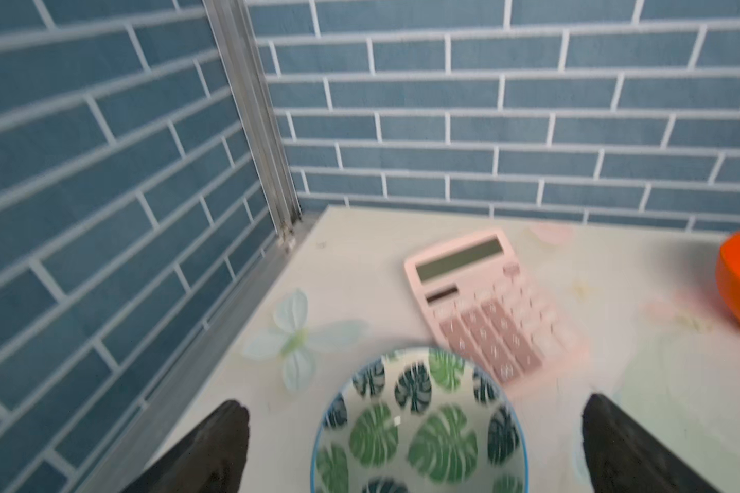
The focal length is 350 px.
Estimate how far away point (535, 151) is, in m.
0.43
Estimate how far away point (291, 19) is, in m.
0.41
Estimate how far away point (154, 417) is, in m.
0.31
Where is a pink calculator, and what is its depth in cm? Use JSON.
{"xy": [494, 318], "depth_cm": 30.9}
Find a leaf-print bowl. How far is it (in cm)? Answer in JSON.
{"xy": [419, 423], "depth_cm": 25.0}
